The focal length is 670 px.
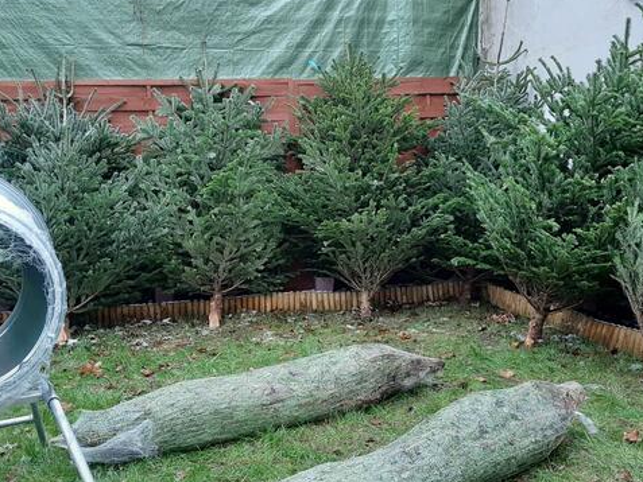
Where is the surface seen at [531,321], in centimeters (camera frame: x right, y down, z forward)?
(166, 63, 536)

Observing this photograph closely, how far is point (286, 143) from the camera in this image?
684 cm

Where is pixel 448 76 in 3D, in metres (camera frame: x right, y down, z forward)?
(1.54, -2.01, 8.21)

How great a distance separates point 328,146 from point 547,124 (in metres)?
1.96

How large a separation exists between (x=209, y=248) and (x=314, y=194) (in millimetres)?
1060

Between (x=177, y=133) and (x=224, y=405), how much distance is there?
10.7 ft

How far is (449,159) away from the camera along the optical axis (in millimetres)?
6281

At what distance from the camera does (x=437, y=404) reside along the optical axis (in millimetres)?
4097

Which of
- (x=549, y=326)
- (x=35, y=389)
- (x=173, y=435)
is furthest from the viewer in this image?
(x=549, y=326)

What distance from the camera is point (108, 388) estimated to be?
15.0ft

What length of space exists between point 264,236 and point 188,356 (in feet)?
4.39

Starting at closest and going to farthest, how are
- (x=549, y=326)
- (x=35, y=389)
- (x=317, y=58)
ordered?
(x=35, y=389) < (x=549, y=326) < (x=317, y=58)

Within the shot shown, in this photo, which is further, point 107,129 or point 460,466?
point 107,129

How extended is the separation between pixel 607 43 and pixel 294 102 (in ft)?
10.0

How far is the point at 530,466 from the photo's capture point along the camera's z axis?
328 cm

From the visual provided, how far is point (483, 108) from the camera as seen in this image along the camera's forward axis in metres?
5.78

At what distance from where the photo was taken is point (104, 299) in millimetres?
5867

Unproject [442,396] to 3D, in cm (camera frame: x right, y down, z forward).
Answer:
(75, 97, 421)

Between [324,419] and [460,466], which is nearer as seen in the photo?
[460,466]

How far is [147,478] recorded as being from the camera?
325cm

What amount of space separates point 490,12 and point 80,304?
19.5 feet

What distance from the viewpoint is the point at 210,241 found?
19.3ft
